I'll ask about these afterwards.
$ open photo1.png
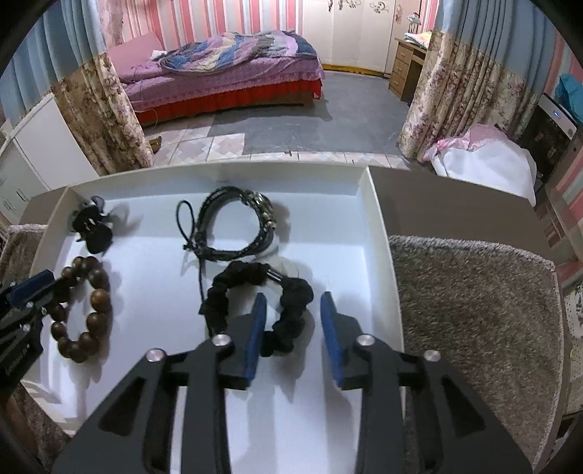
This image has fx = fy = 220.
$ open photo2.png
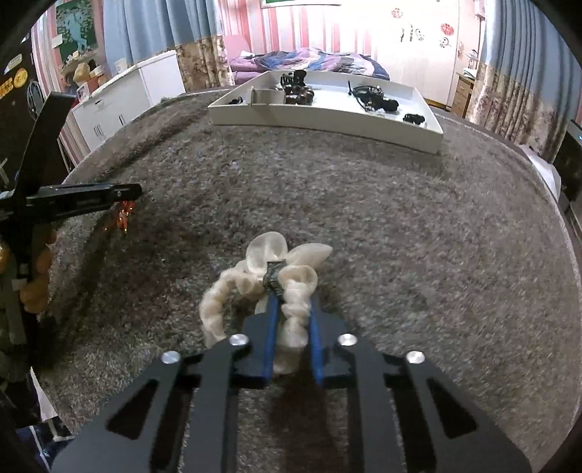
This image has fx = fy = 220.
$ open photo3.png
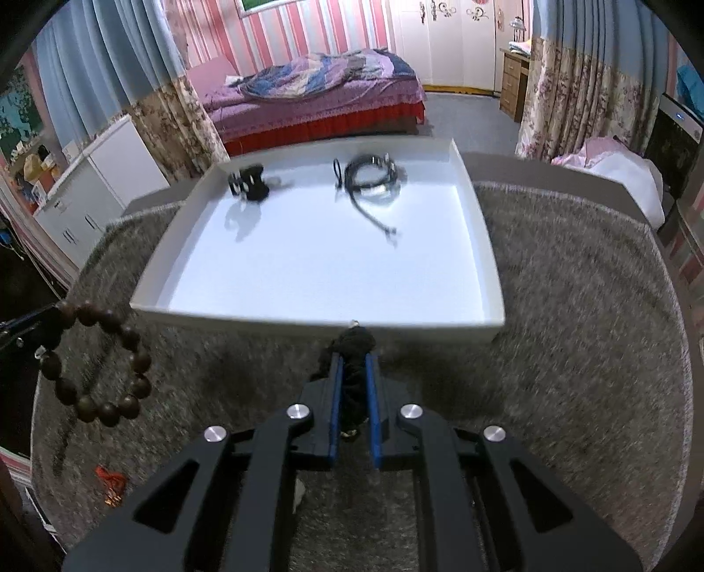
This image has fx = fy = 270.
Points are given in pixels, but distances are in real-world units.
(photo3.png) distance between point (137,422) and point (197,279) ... 16.6 cm.
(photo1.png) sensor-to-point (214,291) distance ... 12.7 cm.
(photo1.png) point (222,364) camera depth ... 6.7 cm.
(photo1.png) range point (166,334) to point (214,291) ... 5.3 cm.
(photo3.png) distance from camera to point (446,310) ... 19.9 cm.
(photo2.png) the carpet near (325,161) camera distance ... 22.5 cm.
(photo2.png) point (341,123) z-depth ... 25.0 cm.
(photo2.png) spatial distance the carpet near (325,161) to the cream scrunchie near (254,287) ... 16.0 cm.
